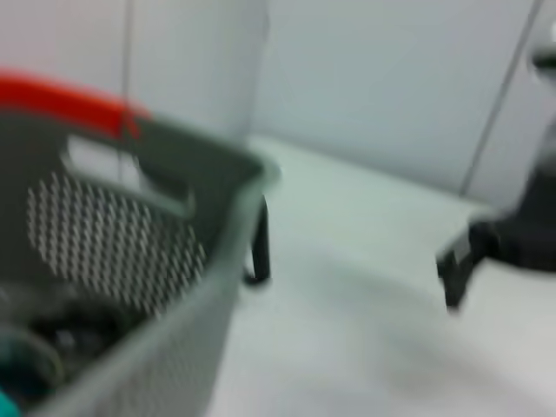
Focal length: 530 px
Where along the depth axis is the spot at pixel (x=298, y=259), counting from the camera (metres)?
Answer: roughly 0.585 m
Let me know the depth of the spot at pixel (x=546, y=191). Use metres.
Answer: roughly 0.368 m
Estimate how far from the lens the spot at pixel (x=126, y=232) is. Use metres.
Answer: roughly 0.398 m
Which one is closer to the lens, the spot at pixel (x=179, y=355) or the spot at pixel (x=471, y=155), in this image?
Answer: the spot at pixel (x=179, y=355)
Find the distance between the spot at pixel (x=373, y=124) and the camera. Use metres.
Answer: roughly 0.891 m
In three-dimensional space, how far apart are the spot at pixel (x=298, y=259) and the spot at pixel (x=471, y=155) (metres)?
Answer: roughly 0.427 m
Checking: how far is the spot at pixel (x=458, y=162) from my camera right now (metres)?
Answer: roughly 0.872 m
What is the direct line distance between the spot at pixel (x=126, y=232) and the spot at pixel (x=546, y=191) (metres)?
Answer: roughly 0.301 m
